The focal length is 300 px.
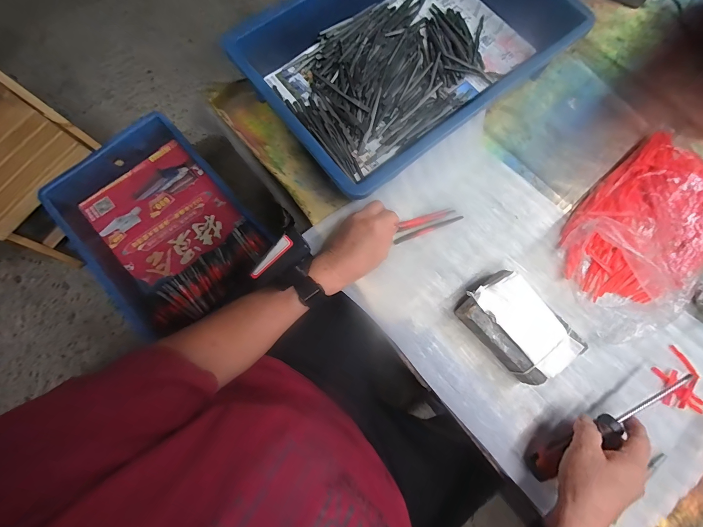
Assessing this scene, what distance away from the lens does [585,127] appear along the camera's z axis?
0.46 metres

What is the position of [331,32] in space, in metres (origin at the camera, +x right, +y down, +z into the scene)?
(-0.030, -0.356, 0.463)

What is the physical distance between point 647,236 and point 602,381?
18.7 centimetres

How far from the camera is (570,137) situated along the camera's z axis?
0.45 metres

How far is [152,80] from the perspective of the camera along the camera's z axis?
1.02 meters

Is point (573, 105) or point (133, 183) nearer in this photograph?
point (573, 105)

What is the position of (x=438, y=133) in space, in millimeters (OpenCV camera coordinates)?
(110, -165, 379)

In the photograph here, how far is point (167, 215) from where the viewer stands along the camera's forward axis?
654mm

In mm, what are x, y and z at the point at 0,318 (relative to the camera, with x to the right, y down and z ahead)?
(-1051, 165, 898)

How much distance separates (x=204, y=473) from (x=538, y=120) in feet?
1.93

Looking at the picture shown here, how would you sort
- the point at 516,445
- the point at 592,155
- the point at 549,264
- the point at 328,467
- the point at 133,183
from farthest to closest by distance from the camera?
the point at 133,183 → the point at 592,155 → the point at 549,264 → the point at 516,445 → the point at 328,467

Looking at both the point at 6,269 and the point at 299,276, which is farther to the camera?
the point at 6,269

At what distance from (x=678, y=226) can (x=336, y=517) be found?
513mm

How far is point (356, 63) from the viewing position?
0.44 m

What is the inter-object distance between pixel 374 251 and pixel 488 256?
0.564 ft

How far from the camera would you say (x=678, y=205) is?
15.22 inches

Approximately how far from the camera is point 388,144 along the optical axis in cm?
44.0

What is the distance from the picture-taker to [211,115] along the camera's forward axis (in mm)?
461

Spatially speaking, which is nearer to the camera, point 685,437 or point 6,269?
point 685,437

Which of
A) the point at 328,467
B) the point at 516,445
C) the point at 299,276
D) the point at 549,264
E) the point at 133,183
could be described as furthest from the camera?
the point at 133,183

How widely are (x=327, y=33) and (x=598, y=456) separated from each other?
63.9 cm

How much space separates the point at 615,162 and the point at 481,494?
0.51m

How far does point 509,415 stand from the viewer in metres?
0.36
